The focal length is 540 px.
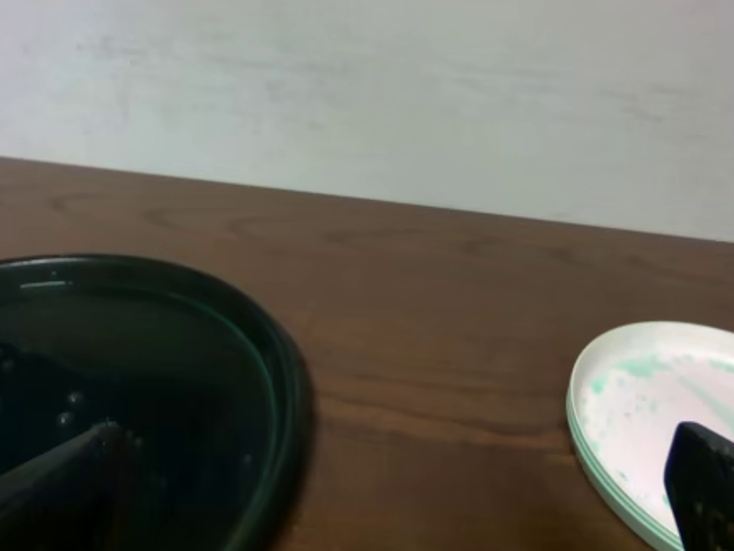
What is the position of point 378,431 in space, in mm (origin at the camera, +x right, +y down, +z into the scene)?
(7, 94, 324)

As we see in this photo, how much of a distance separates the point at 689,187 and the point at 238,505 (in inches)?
20.88

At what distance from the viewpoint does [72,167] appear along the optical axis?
2.193 ft

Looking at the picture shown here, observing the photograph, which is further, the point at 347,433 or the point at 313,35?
the point at 313,35

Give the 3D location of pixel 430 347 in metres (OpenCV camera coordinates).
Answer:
(0.047, 0.052, 0.396)

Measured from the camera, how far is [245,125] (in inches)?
24.01

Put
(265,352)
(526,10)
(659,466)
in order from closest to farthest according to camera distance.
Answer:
(659,466) → (265,352) → (526,10)

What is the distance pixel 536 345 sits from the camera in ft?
1.320

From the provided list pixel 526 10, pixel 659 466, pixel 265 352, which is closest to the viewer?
pixel 659 466

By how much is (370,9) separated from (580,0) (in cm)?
19.8

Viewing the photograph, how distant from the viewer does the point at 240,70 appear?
582mm

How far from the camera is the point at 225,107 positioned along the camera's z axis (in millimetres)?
605

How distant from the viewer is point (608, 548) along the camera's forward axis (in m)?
0.263

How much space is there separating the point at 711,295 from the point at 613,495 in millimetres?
290

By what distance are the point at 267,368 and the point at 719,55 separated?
0.494 metres

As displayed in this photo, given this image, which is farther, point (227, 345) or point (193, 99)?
point (193, 99)

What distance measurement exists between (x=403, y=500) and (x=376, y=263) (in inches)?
9.83

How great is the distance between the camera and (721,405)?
329 mm

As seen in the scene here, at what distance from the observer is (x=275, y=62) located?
0.570 metres

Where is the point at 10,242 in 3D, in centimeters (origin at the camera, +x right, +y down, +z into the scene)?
(-32.4, -3.0, 50.4)

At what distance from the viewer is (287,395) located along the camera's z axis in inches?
12.95

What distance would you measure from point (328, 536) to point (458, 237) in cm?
35.0

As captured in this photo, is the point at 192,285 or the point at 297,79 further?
the point at 297,79
